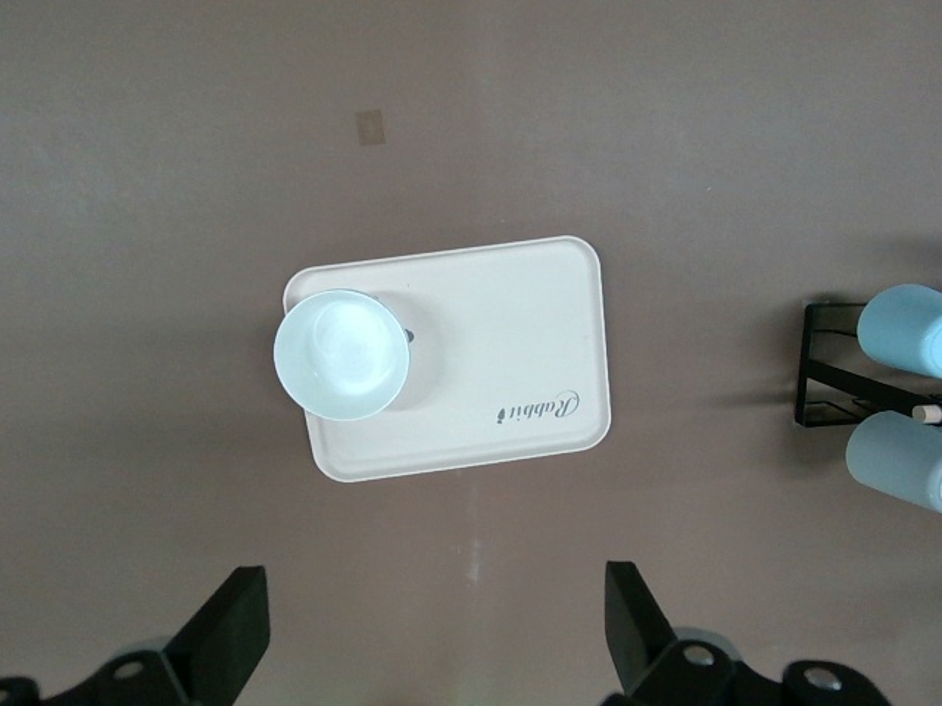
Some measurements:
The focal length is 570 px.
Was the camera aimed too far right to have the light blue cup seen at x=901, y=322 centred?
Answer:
No
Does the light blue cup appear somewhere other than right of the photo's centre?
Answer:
No
